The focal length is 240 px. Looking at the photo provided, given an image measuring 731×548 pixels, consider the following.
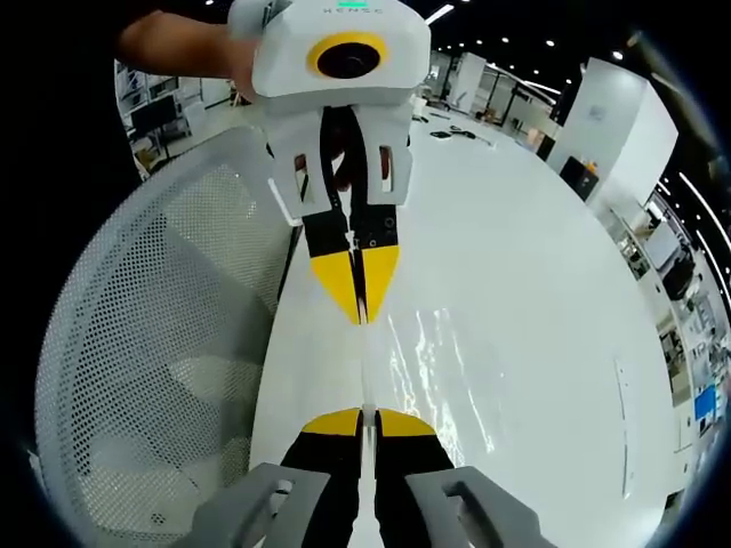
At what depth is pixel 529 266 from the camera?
13.83 inches

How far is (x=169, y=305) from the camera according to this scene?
0.146m

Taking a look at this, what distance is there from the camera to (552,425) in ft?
0.643

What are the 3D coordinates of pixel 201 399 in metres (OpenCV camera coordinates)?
(-0.139, 0.089, 0.152)

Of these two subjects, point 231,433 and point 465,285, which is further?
point 465,285

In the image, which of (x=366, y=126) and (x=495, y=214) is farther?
(x=495, y=214)

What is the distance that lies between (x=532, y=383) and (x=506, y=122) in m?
6.619

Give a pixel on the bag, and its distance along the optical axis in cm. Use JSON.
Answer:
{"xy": [441, 364], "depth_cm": 22.8}

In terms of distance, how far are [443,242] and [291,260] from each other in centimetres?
21.5

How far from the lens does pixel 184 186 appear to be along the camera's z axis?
0.157 m

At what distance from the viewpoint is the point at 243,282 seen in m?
0.232

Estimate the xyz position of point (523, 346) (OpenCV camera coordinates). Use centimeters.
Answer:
(20.1, 6.9, 25.6)

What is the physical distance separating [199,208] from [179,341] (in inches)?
4.89

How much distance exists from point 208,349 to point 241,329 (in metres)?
0.047

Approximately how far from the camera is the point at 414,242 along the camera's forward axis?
0.324 metres

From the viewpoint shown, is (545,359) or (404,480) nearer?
(404,480)

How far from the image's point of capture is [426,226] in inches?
13.83

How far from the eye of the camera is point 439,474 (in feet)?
0.198
